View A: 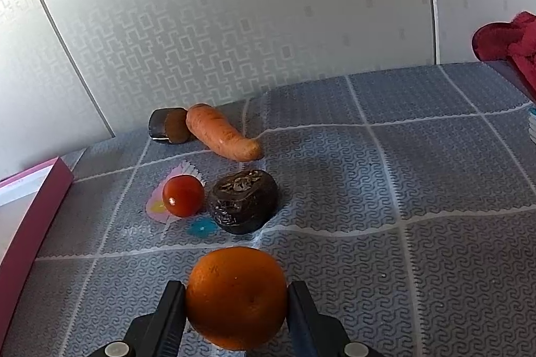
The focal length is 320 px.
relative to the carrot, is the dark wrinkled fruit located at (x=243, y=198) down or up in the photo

Down.

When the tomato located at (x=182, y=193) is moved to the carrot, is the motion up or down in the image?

Up.

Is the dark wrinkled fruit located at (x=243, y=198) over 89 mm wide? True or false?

False.

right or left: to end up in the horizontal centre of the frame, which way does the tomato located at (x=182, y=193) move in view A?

Right.

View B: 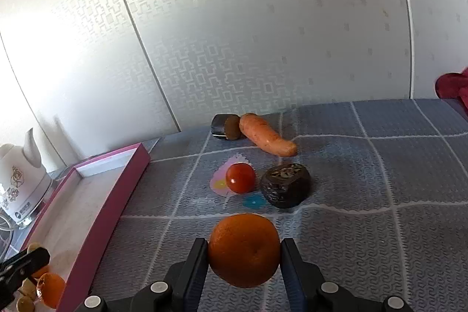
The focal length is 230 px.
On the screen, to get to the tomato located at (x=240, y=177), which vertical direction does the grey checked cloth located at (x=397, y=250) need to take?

Up.

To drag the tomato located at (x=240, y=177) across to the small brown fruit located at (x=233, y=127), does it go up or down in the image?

Up.

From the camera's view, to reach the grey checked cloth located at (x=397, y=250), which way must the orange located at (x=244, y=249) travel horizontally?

Right.

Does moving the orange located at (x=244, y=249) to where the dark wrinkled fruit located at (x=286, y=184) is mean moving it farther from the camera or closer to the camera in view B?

Farther.

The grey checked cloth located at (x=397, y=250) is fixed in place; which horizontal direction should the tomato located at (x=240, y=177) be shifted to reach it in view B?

Right.

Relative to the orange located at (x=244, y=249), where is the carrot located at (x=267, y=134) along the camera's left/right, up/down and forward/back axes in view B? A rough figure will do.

Right: 26 mm, up: 83 mm and forward: 139 mm.

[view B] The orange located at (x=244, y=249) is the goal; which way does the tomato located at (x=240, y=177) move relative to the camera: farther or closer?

Closer.

